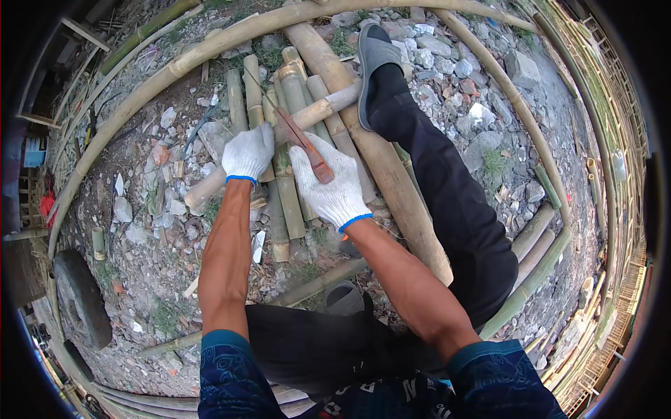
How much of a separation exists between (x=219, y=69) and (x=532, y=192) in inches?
47.59

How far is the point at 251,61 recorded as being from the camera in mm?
491

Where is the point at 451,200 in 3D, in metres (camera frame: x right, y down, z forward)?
(0.207, -0.010, 0.337)

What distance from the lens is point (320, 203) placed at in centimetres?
30.1

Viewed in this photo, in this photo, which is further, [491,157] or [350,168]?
[491,157]

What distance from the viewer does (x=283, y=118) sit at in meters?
0.323

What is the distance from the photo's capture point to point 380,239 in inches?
11.39

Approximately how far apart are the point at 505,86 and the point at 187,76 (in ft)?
3.783

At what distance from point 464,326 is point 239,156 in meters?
0.461

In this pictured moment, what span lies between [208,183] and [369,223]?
351mm

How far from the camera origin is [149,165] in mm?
524

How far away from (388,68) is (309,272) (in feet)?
1.766

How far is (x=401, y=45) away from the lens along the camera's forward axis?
537 millimetres

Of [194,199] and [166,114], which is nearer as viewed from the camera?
[194,199]

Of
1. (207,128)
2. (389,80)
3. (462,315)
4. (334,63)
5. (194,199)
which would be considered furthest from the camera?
(207,128)

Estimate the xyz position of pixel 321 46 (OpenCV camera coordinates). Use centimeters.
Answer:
(-2.9, -44.0, 47.2)

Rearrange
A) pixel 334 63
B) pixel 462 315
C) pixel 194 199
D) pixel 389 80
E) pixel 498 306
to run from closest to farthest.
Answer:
pixel 462 315
pixel 498 306
pixel 389 80
pixel 194 199
pixel 334 63

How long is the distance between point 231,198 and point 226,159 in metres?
0.101

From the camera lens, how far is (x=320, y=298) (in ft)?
1.874

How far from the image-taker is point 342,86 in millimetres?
475

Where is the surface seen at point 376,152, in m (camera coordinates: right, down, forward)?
(0.104, -0.128, 0.492)

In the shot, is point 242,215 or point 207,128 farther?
point 207,128

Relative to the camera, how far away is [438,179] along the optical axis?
1.160 ft
